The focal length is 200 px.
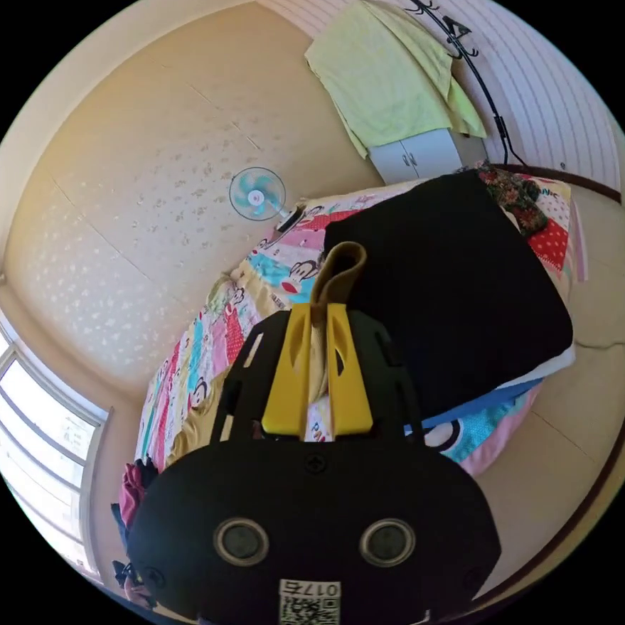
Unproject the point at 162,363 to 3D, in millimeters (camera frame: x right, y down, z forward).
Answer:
(-1389, 475, 1514)

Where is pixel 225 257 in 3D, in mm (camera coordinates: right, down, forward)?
(-692, -429, 1459)

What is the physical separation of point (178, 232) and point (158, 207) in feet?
0.86

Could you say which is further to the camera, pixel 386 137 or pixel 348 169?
pixel 348 169

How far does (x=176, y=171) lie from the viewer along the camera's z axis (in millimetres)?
1044

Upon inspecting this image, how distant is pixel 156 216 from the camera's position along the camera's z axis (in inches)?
44.03

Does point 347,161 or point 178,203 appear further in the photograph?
point 347,161

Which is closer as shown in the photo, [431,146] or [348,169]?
[431,146]

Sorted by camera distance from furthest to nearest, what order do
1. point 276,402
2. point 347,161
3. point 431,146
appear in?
point 347,161
point 431,146
point 276,402

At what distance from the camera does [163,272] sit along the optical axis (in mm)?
1293

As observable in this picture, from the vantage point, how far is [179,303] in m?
1.43

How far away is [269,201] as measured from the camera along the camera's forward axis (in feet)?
3.79

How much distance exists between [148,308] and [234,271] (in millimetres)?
814

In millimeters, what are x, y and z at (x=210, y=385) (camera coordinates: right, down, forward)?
(-394, 280, 688)

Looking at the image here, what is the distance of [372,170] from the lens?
160.2cm

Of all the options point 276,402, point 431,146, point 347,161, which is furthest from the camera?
point 347,161

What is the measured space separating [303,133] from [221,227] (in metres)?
1.05

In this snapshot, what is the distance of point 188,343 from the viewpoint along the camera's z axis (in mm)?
1264

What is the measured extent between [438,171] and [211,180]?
1.70 metres

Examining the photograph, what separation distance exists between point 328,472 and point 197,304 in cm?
174.7

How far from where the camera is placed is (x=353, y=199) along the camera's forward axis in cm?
79.0

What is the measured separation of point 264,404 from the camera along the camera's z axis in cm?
6.6

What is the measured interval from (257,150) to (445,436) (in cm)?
183.6
